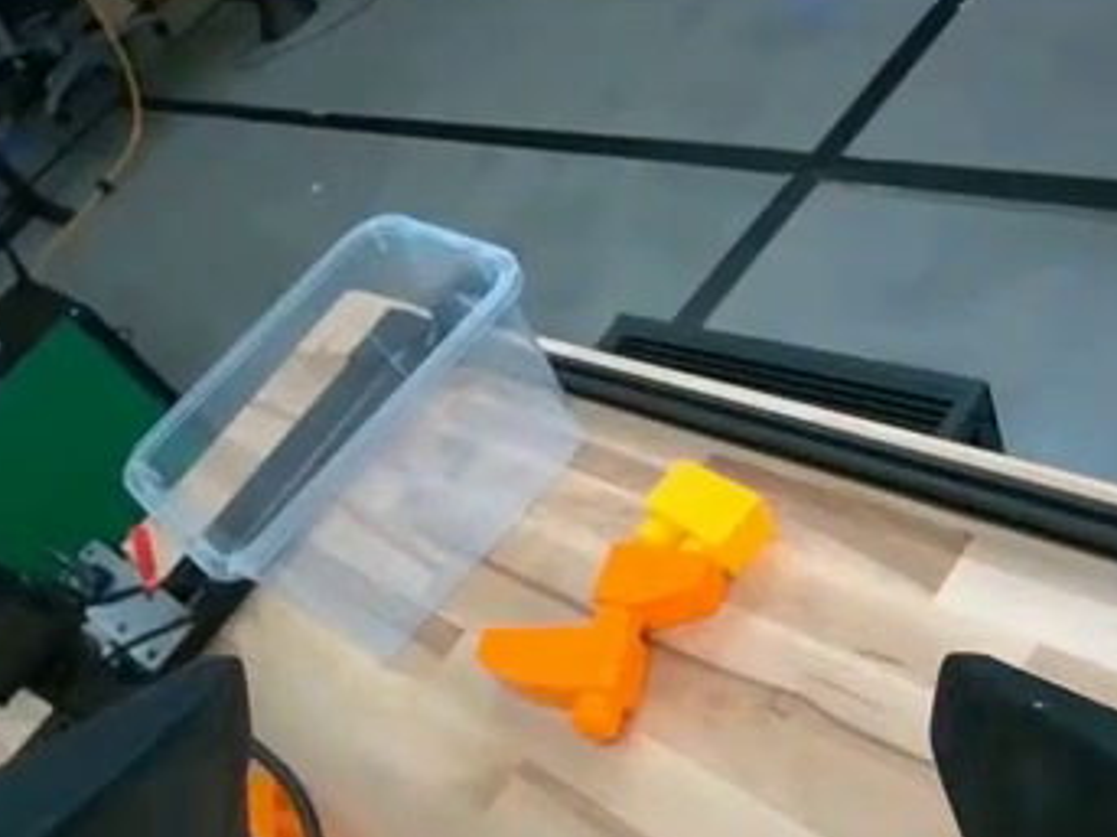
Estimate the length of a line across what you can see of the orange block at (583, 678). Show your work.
Real span: about 7.3 cm
Opposite edges: (518, 690), (647, 668)
Apparent span = sqrt((647 - 518)^2 + (690 - 668)^2) = 131 px
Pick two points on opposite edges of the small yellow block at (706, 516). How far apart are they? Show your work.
Real span: about 7.0 cm
Opposite edges: (653, 495), (768, 540)
Apparent span = sqrt((768 - 653)^2 + (540 - 495)^2) = 123 px
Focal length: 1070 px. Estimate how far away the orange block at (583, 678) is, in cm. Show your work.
Depth = focal length * real span / apparent span = 1070 * 7.3 / 131 = 59.6 cm
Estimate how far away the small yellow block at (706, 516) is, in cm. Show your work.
Depth = focal length * real span / apparent span = 1070 * 7.0 / 123 = 60.9 cm
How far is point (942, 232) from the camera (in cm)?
187.6
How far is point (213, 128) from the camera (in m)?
3.961
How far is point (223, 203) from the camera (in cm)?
348.4
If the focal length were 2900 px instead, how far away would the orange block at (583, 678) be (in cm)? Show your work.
Depth = focal length * real span / apparent span = 2900 * 7.3 / 131 = 161.6 cm
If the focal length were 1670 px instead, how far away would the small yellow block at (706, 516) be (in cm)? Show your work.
Depth = focal length * real span / apparent span = 1670 * 7.0 / 123 = 95.0 cm
